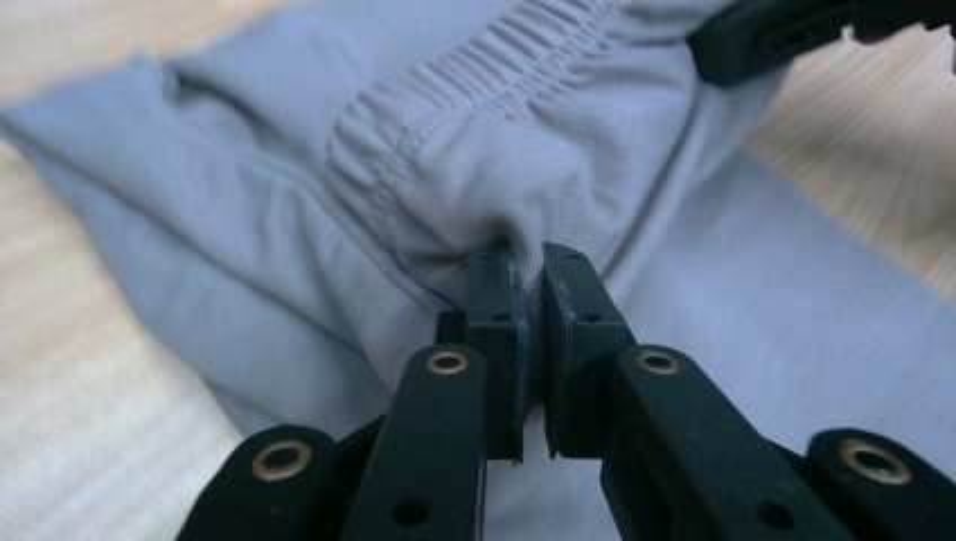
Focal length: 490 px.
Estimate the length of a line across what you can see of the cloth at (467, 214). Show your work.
Real span ≈ 28.8 cm
Opposite edges: (58, 190), (850, 238)
Span in pixels = sqrt((850 - 58)^2 + (238 - 190)^2) = 793 px
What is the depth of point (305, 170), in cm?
15.7
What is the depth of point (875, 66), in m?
0.261
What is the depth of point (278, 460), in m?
0.061
